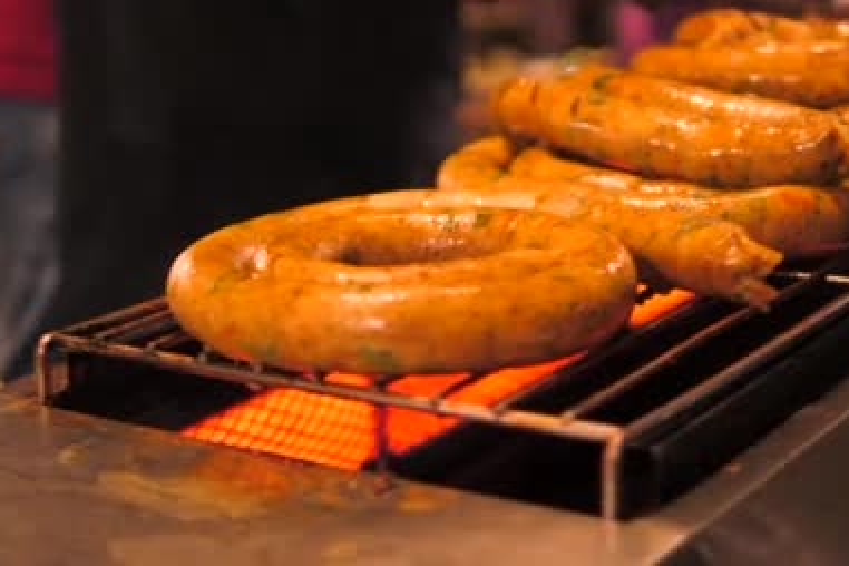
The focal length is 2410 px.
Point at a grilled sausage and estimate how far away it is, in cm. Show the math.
Location: (404, 286)
Endpoints: (168, 290), (631, 281)
Apparent size = √((631 - 168)² + (290 - 281)²) = 463 px
Real size ≈ 17.5 cm
Depth = focal length · real size / apparent size = 2410 · 17.5 / 463 = 91.1 cm
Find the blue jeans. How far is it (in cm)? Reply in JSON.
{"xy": [10, 217], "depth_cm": 177.3}
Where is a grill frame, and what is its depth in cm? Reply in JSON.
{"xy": [838, 275], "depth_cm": 107.3}
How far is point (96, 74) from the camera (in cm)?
164.9
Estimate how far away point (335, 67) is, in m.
1.74
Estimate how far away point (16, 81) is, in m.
1.72
